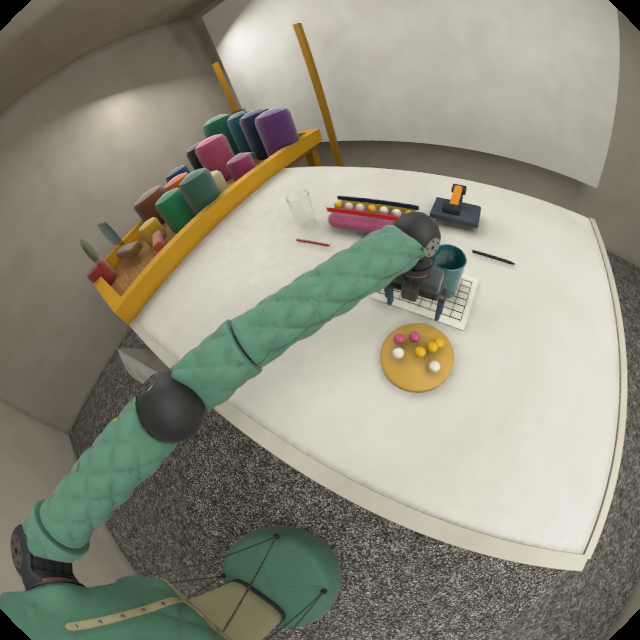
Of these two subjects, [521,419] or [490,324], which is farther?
[490,324]

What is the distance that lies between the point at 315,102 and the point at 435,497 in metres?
2.481

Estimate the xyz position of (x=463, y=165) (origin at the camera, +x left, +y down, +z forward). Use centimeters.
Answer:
(-119.2, -128.3, 166.1)

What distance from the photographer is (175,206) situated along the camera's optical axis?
114.7 centimetres

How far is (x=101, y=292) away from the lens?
1022mm

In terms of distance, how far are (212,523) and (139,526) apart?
678 mm

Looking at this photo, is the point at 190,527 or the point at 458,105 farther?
the point at 458,105

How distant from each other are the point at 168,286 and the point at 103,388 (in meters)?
1.826

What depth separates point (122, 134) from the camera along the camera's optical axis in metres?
1.396

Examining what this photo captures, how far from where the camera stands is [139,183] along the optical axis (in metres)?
1.765

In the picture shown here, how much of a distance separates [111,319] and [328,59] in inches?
115.19

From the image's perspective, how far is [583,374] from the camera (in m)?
0.386

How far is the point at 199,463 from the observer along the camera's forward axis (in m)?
1.254

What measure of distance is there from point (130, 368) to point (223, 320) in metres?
1.092

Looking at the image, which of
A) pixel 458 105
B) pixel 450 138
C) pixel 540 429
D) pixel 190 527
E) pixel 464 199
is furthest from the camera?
pixel 450 138

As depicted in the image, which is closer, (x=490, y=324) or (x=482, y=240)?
(x=490, y=324)

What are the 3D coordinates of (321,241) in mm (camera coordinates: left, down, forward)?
(-5, -270, 866)

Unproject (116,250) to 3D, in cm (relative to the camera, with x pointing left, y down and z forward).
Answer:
(138.2, -47.2, 134.1)

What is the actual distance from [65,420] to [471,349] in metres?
3.283

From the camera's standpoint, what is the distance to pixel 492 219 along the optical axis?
2.400ft

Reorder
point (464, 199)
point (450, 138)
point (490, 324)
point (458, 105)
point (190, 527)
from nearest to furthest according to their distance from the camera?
point (490, 324) → point (464, 199) → point (190, 527) → point (458, 105) → point (450, 138)

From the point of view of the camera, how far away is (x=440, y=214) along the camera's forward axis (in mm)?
742

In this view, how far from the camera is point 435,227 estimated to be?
379 mm
